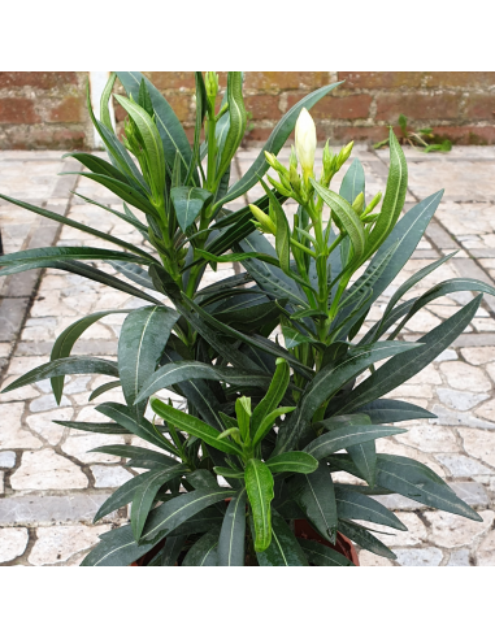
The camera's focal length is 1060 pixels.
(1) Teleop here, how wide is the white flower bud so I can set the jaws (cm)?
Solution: roughly 1.2cm
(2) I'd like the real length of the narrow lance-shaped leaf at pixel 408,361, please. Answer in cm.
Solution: Approximately 13.8cm.
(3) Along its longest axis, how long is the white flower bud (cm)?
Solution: Probably 4.7cm.
